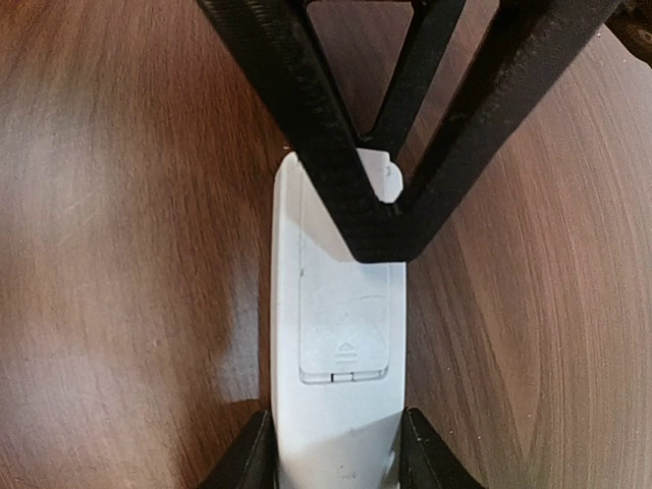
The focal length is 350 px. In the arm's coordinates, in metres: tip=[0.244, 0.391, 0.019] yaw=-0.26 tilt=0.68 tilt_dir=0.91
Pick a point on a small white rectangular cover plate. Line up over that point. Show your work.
Small white rectangular cover plate: at (338, 308)
Spot straight below the gripper: (336, 427)
Error right in the image ≈ -0.003 m
Error up in the image ≈ 0.036 m
Image right, in the arm's axes = (cos(yaw), sin(yaw)) = (cos(-0.26), sin(-0.26)) = (0.966, -0.257)
Image up, in the arm's axes = (-sin(yaw), cos(yaw)) = (0.257, 0.966)
Move = error right × image right + error up × image up = -0.003 × (0.966, -0.257) + 0.036 × (0.257, 0.966) = (0.006, 0.036) m
Target = tip + move = (0.244, 0.391) + (0.006, 0.036) = (0.250, 0.427) m
Length of the move = √(0.006² + 0.036²) = 0.036 m
Lined up before the move (within 0.02 m)? 0.036 ≥ 0.02, so no
